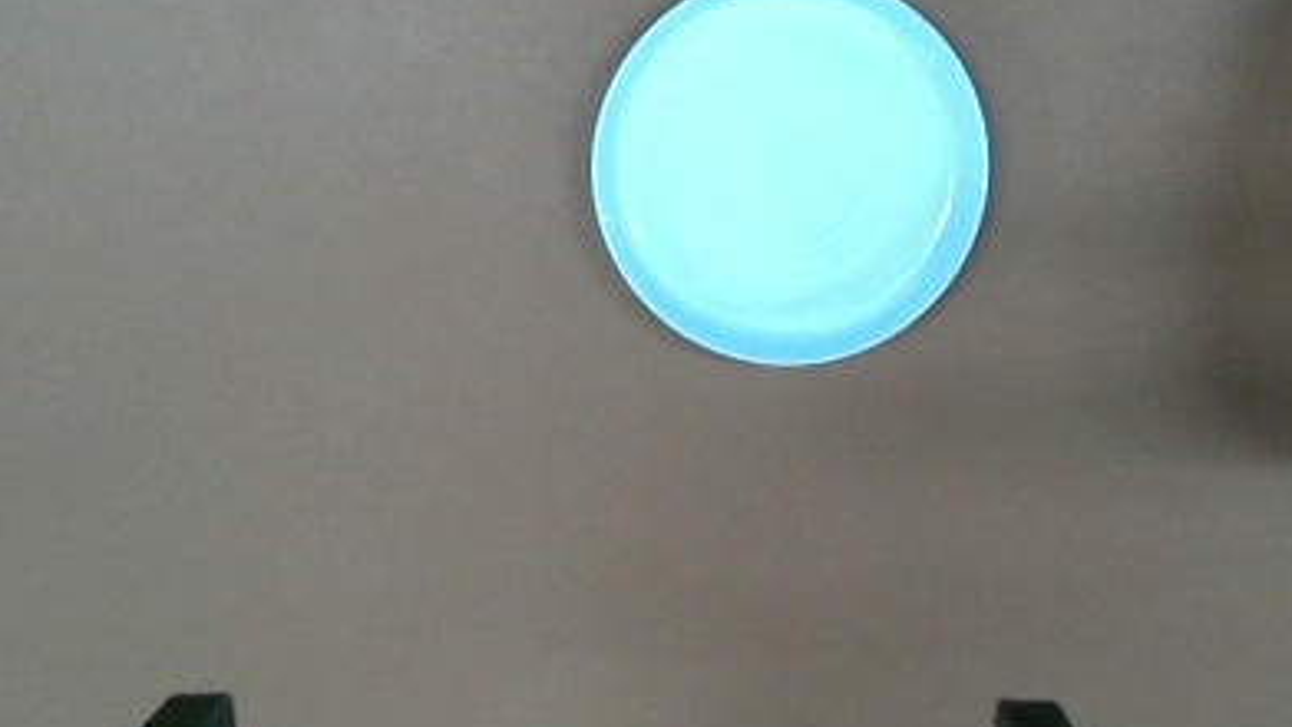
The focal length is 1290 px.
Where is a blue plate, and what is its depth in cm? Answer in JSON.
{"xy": [788, 166], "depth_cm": 61.0}
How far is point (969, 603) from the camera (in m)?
0.65
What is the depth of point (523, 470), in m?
0.64
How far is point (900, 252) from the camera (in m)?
0.61
